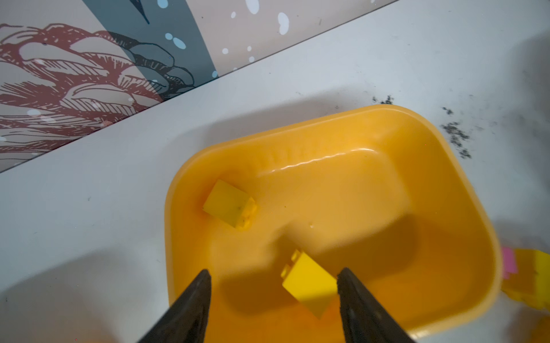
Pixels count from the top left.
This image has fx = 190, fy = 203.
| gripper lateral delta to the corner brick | 41 mm to the left |
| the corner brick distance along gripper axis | 91 mm |
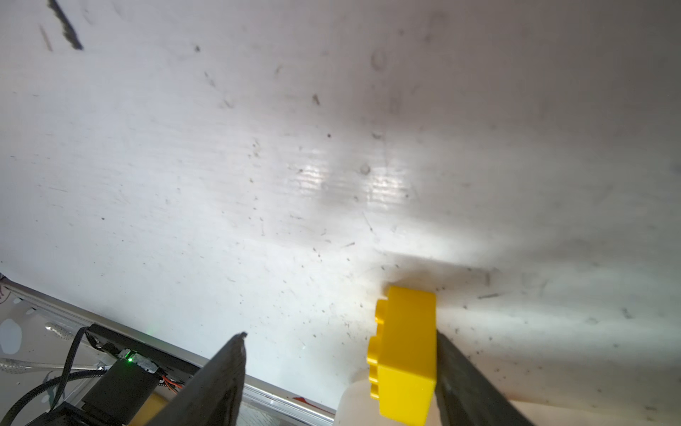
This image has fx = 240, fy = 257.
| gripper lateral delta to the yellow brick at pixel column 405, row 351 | 24 mm to the right |
